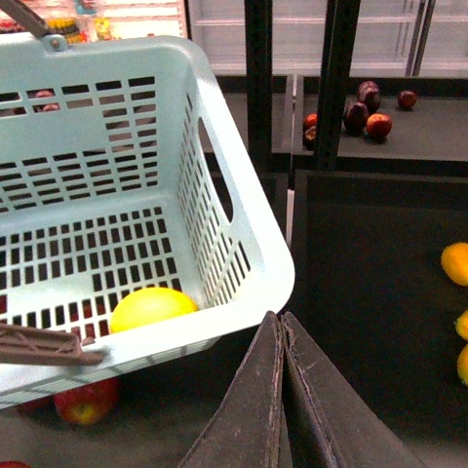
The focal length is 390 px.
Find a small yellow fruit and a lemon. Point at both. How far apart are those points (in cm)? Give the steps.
Small yellow fruit: pixel (464, 262), depth: about 64.2 cm
Lemon: pixel (145, 306), depth: about 34.9 cm
Difference in the image plane: about 45.4 cm
Depth difference = 64.2 - 34.9 = 29.3 cm
Total distance = sqrt(difference in the image plane^2 + depth difference^2) = sqrt(45.4^2 + 29.3^2) = 54.0 cm
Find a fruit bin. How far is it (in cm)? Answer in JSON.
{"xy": [72, 207], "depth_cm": 46.2}
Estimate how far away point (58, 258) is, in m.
0.43
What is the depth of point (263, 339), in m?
0.09
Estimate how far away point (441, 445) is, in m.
0.45
